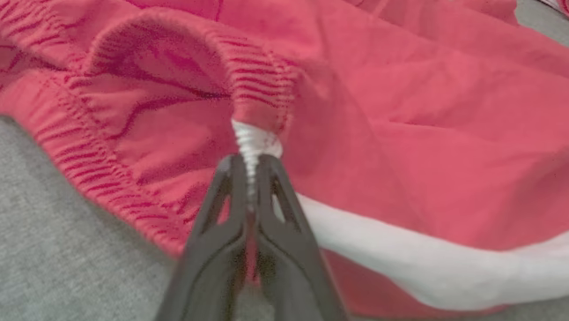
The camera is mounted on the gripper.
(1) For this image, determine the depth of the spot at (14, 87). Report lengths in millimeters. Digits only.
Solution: 135
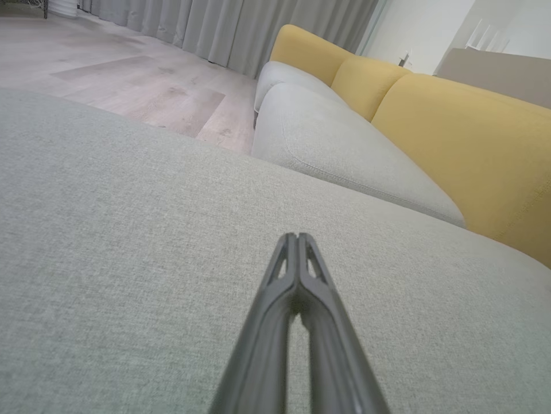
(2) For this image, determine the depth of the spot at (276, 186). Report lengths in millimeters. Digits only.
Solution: 343
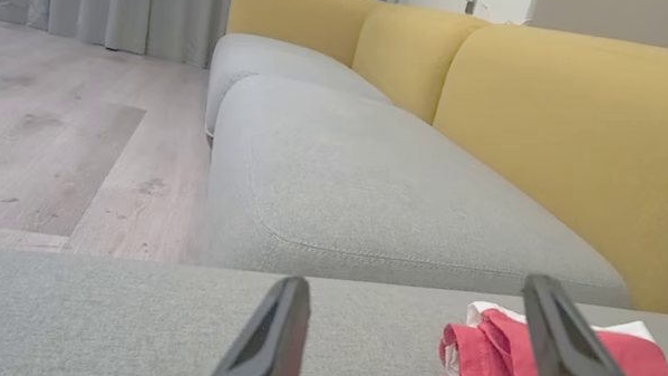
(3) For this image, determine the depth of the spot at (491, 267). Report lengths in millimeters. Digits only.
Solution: 644
